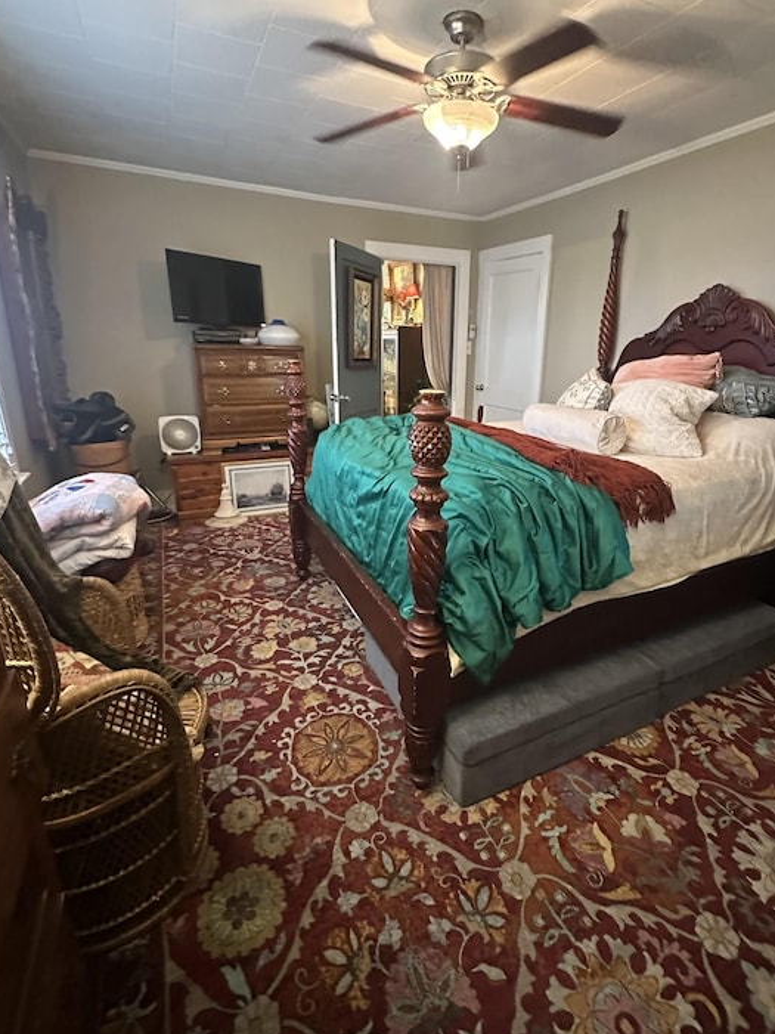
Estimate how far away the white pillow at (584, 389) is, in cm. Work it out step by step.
Edges: (559, 397), (612, 397)
True span ≈ 32.6 cm
Span in pixels = 612 − 559 = 53 px
Focal length ≈ 500 px
Depth = focal length × true span ÷ span in pixels = 500 × 32.6 ÷ 53 = 307.5 cm
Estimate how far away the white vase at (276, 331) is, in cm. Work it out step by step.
Edges: (257, 337), (300, 337)
True span ≈ 34.3 cm
Span in pixels = 300 − 257 = 43 px
Depth = focal length × true span ÷ span in pixels = 500 × 34.3 ÷ 43 = 398.8 cm
